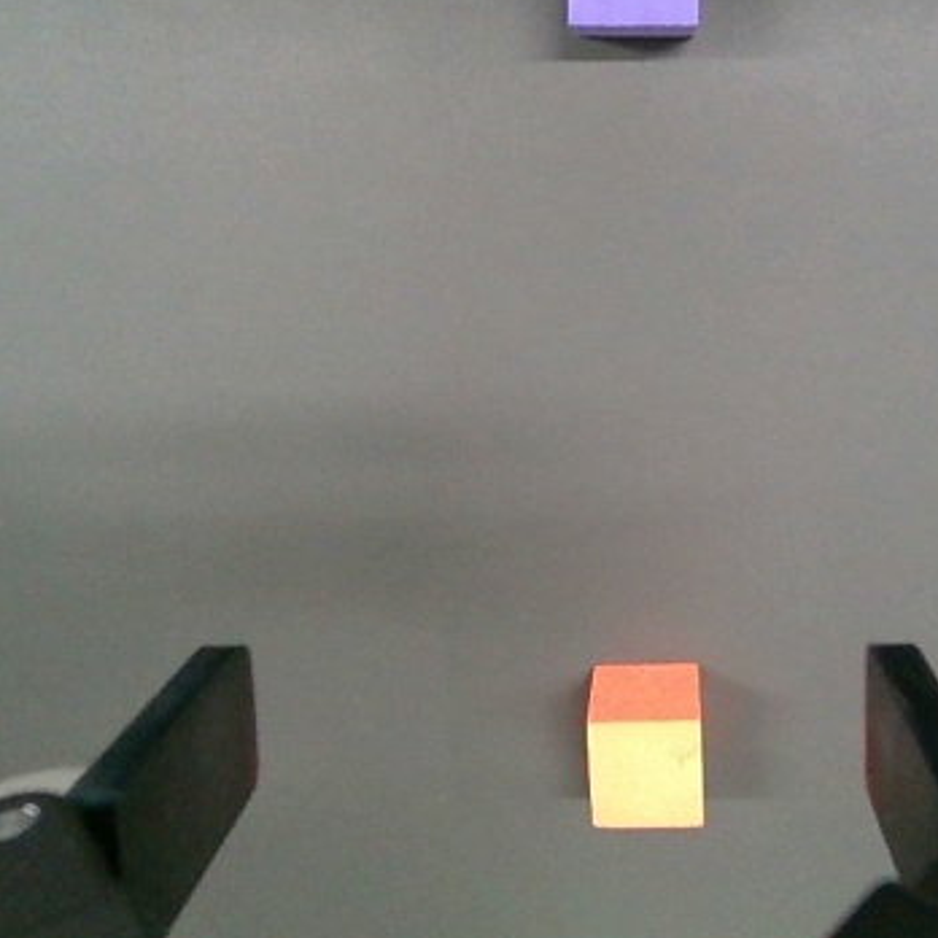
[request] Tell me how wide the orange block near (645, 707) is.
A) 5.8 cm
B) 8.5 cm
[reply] A) 5.8 cm
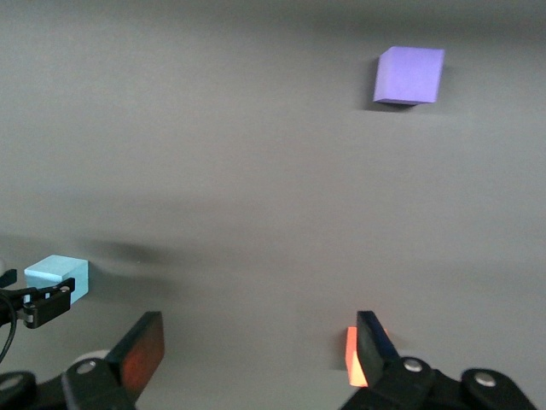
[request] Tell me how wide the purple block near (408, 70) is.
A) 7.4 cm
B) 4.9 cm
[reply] A) 7.4 cm
